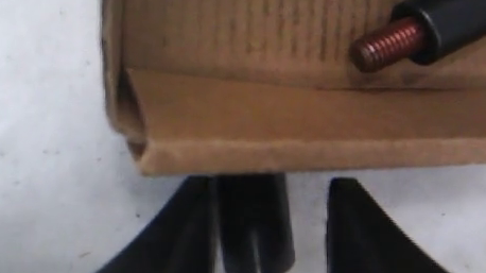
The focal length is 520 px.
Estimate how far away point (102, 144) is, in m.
0.12
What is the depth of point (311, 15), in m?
0.13
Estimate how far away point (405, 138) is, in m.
0.10
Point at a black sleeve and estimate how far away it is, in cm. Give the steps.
Location: (253, 233)
Opposite edges: (220, 231), (291, 224)
Span in pixels = √((291 - 220)² + (231 - 224)²) = 71 px
Real span ≈ 1.7 cm
Distance from the camera = focal length × real span / span in pixels = 520 × 1.7 / 71 = 12.5 cm
